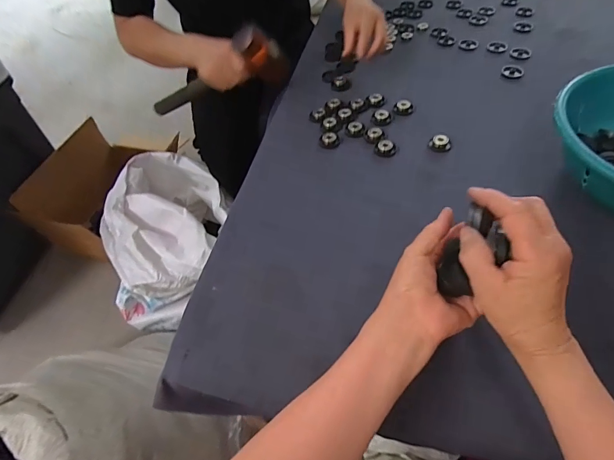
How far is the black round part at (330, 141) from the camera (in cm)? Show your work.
Edges: (319, 139), (339, 139)
Physical span ≈ 3.1 cm
Span in the image = 339 - 319 = 20 px
Focal length ≈ 380 px
Distance from the camera = focal length × physical span / span in the image = 380 × 3.1 / 20 = 58.9 cm
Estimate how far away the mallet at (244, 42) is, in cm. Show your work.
Edges: (159, 115), (259, 27)
Physical span ≈ 25.4 cm
Span in the image = √((259 - 159)² + (115 - 27)²) = 133 px
Distance from the camera = focal length × physical span / span in the image = 380 × 25.4 / 133 = 72.6 cm
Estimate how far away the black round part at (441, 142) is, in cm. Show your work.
Edges: (428, 143), (451, 143)
Physical span ≈ 3.4 cm
Span in the image = 451 - 428 = 23 px
Distance from the camera = focal length × physical span / span in the image = 380 × 3.4 / 23 = 56.2 cm
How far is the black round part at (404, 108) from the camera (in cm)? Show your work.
Edges: (393, 107), (413, 107)
Physical span ≈ 3.4 cm
Span in the image = 413 - 393 = 20 px
Distance from the camera = focal length × physical span / span in the image = 380 × 3.4 / 20 = 64.6 cm
